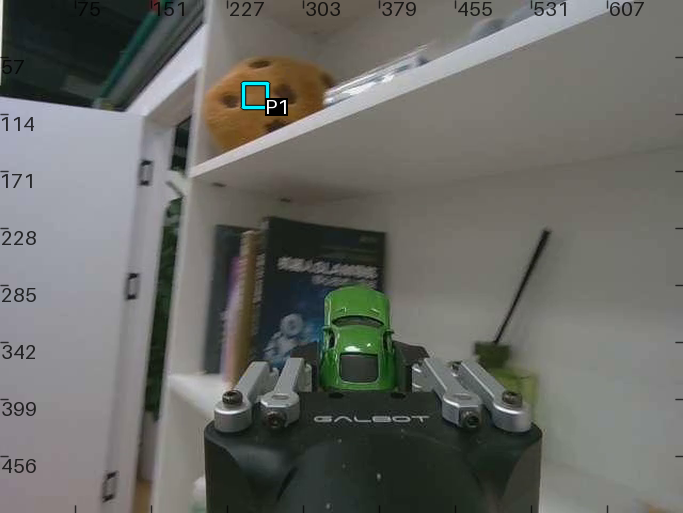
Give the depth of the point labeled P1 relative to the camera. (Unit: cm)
24.9 cm
